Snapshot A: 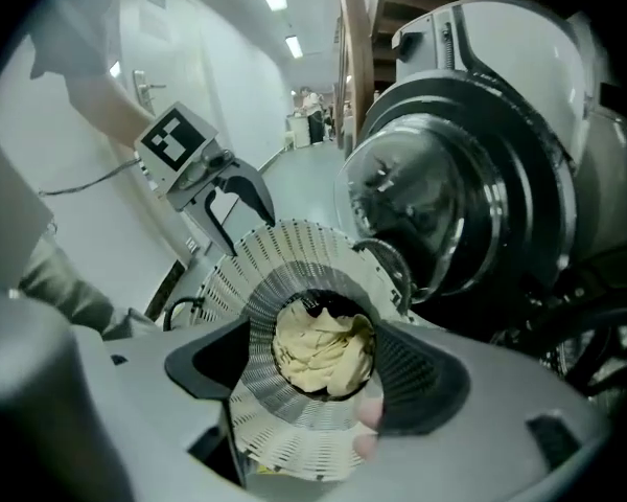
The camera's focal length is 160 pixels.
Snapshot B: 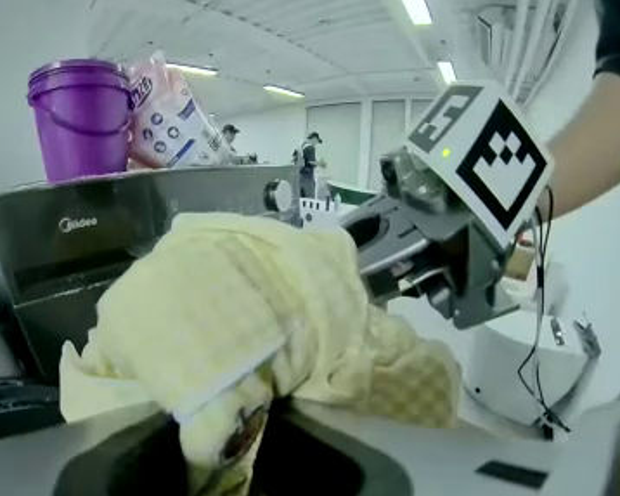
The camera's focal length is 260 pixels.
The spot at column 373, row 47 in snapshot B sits 128.5 inches from the camera.
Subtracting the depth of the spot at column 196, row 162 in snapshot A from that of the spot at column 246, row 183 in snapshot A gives 2.5 inches.
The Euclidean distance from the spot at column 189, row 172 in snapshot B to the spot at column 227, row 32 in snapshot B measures 140.6 inches.
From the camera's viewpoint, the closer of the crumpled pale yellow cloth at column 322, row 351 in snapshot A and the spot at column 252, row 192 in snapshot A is the spot at column 252, row 192 in snapshot A.
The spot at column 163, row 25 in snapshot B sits 86.0 inches from the camera.
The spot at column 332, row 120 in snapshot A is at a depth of 125.1 inches.
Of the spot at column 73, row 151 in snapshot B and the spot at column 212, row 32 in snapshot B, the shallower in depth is the spot at column 73, row 151 in snapshot B.
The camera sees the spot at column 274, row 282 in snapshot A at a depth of 18.8 inches.
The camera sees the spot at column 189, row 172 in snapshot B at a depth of 13.7 inches.
